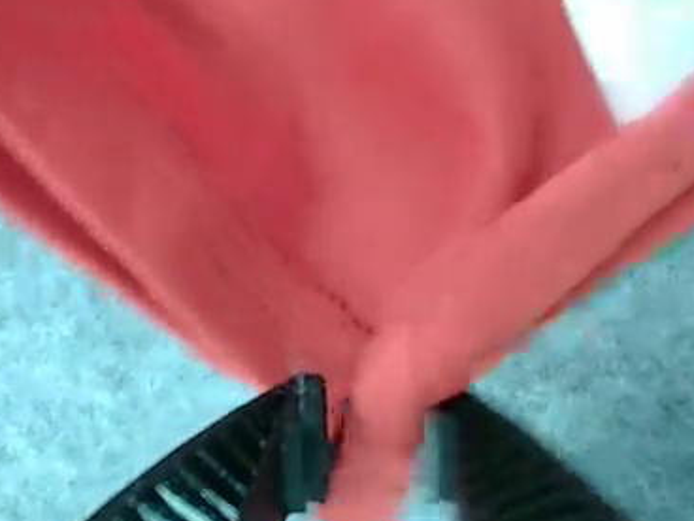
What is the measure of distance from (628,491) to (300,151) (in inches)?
3.08

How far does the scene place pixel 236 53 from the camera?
127 millimetres

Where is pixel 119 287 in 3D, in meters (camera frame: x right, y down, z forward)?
(-0.036, 0.004, 0.135)

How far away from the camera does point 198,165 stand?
13.2 cm

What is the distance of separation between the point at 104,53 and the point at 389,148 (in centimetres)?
4.5

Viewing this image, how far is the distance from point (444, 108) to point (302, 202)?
0.086ft

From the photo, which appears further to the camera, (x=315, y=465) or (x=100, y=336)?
(x=100, y=336)

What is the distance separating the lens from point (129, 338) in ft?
0.47

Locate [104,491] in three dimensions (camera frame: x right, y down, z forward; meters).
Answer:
(-0.043, 0.041, 0.155)

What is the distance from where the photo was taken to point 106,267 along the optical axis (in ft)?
0.43

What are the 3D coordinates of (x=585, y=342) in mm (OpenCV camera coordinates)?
(38, 13, 135)

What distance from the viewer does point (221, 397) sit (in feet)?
0.48

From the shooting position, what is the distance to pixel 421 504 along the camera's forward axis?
150 mm

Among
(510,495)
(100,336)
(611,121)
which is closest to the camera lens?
(510,495)

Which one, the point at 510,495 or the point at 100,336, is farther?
the point at 100,336

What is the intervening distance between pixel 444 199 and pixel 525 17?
0.03 m

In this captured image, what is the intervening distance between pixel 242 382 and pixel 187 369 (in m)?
0.01

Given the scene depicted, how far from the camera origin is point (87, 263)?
0.434ft

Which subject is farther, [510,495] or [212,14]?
[212,14]

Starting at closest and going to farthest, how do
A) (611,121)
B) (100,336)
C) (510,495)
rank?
(510,495) → (611,121) → (100,336)

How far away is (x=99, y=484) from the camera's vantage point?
0.506ft

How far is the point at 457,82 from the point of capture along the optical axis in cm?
12.4

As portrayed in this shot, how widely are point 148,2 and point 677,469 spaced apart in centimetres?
11.1
